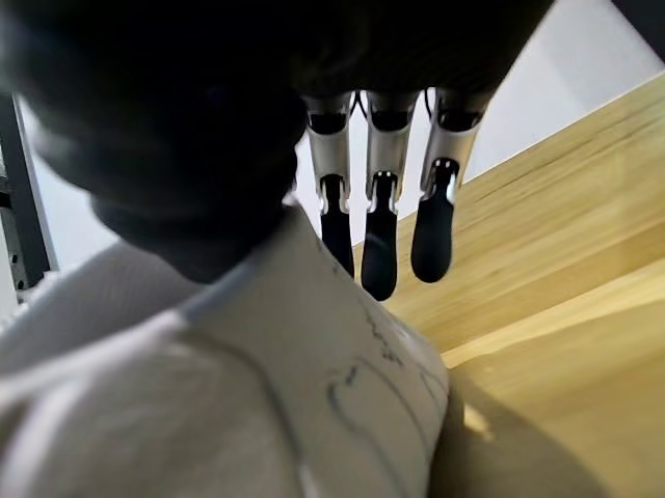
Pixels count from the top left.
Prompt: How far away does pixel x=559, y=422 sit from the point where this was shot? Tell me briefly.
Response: About 9 centimetres.

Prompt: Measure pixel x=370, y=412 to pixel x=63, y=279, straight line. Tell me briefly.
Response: Approximately 7 centimetres.

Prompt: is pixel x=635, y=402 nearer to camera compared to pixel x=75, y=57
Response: no

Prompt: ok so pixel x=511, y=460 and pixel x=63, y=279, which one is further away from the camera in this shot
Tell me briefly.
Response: I think pixel x=511, y=460.

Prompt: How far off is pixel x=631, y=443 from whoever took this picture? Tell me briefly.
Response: Roughly 7 centimetres.

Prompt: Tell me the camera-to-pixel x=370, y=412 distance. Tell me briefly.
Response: Pixel x=370, y=412 sits about 8 centimetres away.

